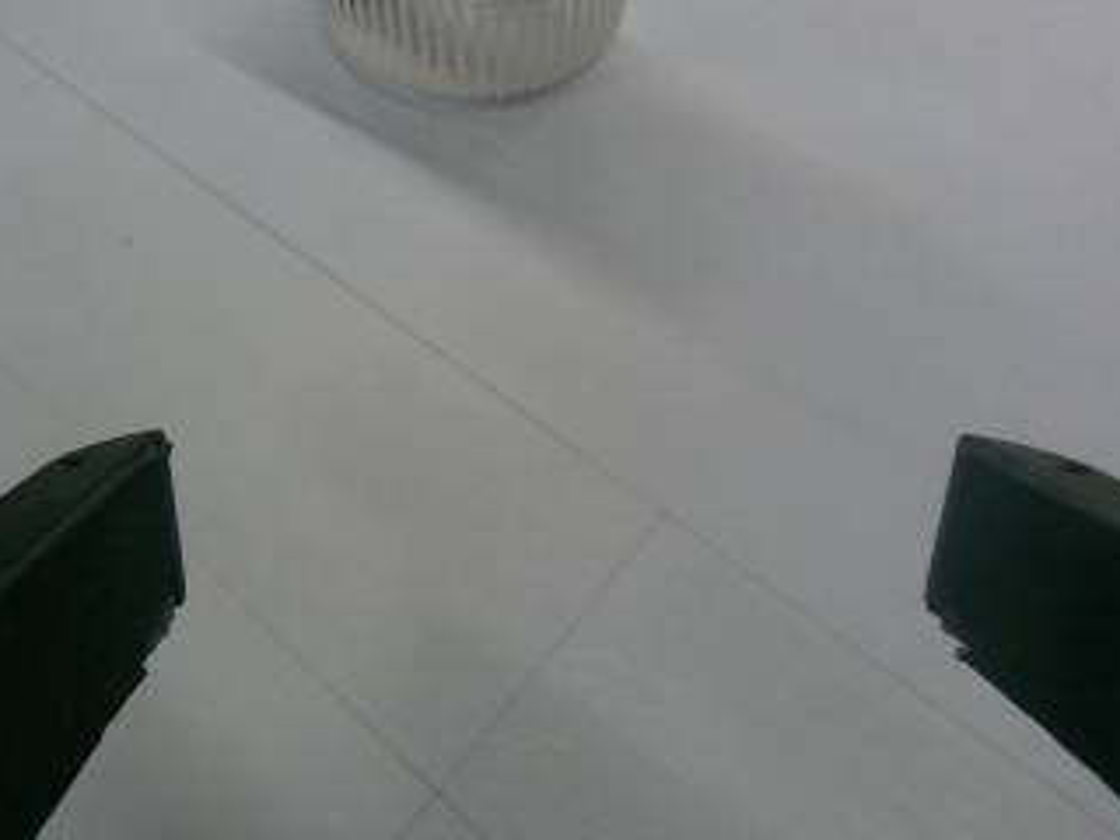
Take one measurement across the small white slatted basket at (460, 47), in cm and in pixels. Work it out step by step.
Physical span ≈ 9.6 cm
Opposite edges: (348, 49), (603, 49)
Span in the image = 603 - 348 = 255 px
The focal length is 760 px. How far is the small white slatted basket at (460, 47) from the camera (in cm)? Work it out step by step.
Depth = focal length × physical span / span in the image = 760 × 9.6 / 255 = 28.6 cm
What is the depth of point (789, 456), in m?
0.216
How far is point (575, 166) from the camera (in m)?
0.273
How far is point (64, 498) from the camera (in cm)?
7.3
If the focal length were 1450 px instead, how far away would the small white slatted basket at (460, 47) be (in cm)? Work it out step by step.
Depth = focal length × physical span / span in the image = 1450 × 9.6 / 255 = 54.6 cm
